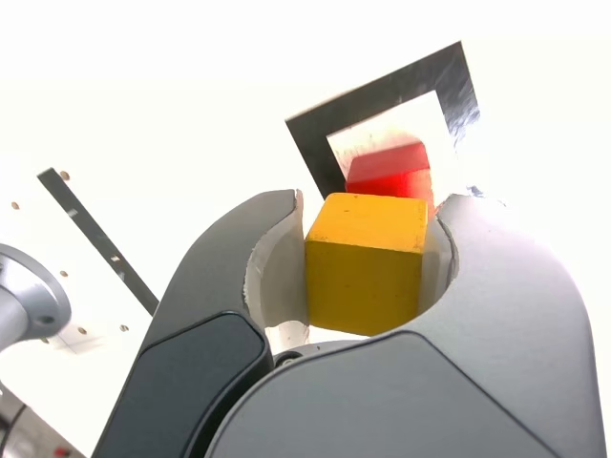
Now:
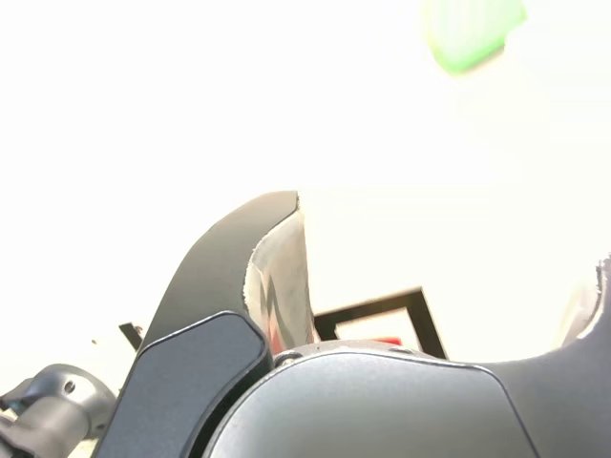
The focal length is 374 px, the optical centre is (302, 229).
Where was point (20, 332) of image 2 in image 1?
out of view
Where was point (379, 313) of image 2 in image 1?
[394, 99]
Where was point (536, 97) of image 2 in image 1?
out of view
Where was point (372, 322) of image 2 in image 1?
[384, 116]
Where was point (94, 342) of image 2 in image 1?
[16, 206]
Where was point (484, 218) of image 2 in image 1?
out of view
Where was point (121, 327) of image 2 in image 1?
[43, 177]
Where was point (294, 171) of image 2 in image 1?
out of view
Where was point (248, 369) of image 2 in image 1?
on the gripper
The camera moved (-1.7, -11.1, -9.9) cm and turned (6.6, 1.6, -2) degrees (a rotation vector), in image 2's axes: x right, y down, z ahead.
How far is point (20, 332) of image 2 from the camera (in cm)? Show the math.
Match in image 1: out of view, so can't triangulate
Depth ≈ 40.2 cm
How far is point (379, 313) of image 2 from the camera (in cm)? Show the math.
Match in image 1: (394, 99)
Lens distortion: small
Corrected for the turn = (394, 99) rotated by (-6.6, -1.6, 2) degrees = (384, 149)
Shift in y = 149 − 313 = -164 px
Pixels from centre = 149 − 229 = -80 px
Depth = (focal length × move down − pixels from centre × move ahead) ÷ shift = (374 × (-11.1) − (-80) × (-9.9)) ÷ (-164) = (-4151.4 − 792) ÷ (-164) = -4943.4 ÷ (-164) = 30.1 cm
